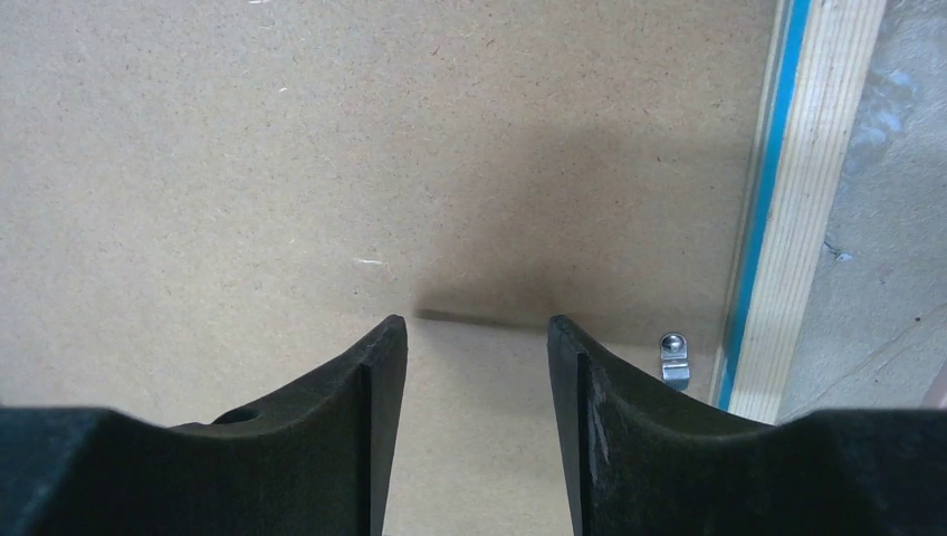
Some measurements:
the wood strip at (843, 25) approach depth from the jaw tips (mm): 37
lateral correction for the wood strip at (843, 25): right
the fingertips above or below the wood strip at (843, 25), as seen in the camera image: below
